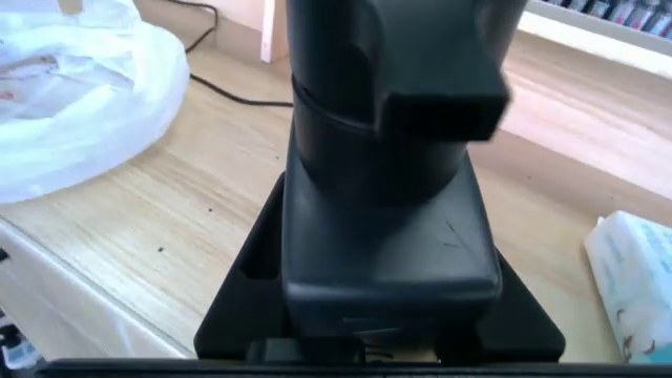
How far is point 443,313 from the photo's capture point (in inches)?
2.59

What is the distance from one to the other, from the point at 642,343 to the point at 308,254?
33.1 centimetres

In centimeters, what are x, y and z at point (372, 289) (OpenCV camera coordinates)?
(0.7, 1.8, 6.3)

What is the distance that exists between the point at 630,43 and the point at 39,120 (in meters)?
0.532

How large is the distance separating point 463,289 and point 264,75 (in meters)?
0.534

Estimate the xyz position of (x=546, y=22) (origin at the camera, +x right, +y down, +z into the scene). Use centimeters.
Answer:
(22.4, -17.8, 36.4)

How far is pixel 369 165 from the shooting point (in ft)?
0.207

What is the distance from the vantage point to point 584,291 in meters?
0.339

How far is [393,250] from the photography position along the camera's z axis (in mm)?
67

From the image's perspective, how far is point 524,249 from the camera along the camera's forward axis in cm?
36.9

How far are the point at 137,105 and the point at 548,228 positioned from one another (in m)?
0.460

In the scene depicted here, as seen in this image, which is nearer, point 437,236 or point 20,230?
point 437,236

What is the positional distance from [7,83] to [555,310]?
0.623m

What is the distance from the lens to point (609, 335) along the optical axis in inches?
11.99

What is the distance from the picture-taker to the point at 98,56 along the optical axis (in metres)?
0.440

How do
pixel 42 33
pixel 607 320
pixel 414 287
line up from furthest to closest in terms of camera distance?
1. pixel 42 33
2. pixel 607 320
3. pixel 414 287

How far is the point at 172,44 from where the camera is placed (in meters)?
0.380

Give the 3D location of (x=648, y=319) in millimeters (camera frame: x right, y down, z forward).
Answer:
(246, 103, 271)

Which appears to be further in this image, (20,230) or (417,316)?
(20,230)

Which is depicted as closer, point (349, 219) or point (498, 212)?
point (349, 219)

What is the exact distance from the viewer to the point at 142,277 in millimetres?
249

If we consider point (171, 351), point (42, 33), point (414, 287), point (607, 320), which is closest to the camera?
point (414, 287)

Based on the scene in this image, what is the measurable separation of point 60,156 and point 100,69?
0.753 feet
